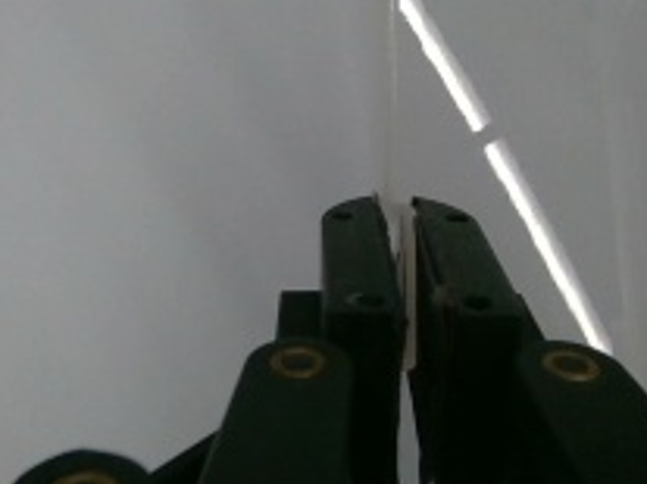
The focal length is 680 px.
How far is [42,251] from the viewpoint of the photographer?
0.15 metres

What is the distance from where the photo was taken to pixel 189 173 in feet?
0.52

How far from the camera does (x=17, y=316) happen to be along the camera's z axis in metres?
0.14

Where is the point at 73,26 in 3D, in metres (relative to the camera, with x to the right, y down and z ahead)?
(-0.060, -0.052, 0.161)

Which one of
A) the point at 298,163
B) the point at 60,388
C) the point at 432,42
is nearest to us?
the point at 432,42

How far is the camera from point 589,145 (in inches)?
4.70

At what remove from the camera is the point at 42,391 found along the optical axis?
14.2 cm

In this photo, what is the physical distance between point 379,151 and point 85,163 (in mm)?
69

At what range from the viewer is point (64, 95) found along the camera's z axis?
0.16m

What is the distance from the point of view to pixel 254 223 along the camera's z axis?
15.8 cm

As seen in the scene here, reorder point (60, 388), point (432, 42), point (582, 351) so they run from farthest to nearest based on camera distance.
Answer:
point (60, 388) → point (432, 42) → point (582, 351)

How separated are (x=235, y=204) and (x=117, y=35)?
51 mm

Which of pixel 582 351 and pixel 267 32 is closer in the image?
pixel 582 351

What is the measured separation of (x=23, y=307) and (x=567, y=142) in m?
0.11

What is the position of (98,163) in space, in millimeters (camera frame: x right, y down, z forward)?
(-51, -18, 154)

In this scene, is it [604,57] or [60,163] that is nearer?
[604,57]

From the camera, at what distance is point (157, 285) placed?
151 mm

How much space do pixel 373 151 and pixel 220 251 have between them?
4.5 centimetres

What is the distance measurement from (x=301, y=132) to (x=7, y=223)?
0.07 m

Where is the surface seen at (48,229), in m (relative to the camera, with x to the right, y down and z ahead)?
(-0.060, -0.003, 0.149)

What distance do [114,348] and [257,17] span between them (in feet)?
0.29

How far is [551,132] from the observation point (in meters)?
0.12

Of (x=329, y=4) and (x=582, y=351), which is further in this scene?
(x=329, y=4)
